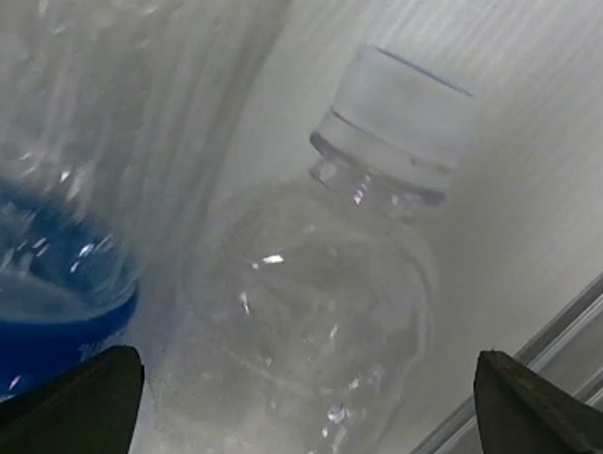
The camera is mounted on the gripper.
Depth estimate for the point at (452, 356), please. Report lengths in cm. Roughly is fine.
20cm or so.
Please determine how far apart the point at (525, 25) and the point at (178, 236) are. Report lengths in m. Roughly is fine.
I'd say 0.11m.
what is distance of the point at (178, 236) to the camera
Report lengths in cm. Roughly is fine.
Approximately 18cm.
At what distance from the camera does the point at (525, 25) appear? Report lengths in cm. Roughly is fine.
Around 16cm.
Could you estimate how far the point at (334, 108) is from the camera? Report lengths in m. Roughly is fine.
0.17m or so.
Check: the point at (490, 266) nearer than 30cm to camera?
yes
